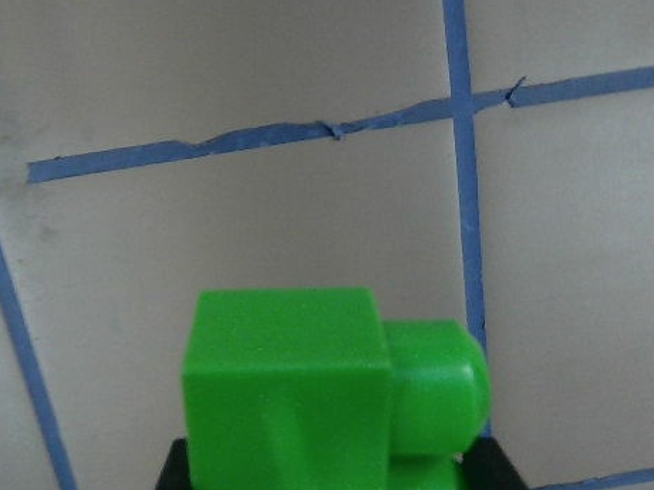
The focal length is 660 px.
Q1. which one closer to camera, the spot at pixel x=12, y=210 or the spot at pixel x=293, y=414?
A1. the spot at pixel x=293, y=414

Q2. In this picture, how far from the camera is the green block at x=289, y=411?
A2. 11.7 centimeters

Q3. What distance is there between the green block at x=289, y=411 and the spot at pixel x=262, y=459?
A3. 1.1 centimeters

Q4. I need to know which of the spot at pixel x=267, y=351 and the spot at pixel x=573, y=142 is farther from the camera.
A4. the spot at pixel x=573, y=142

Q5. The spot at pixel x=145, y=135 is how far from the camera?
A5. 30.9 centimeters

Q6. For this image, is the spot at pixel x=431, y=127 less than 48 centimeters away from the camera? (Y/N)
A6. Y

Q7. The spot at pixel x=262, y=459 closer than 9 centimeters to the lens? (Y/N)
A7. N

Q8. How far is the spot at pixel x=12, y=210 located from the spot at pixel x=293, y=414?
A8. 25.0 centimeters

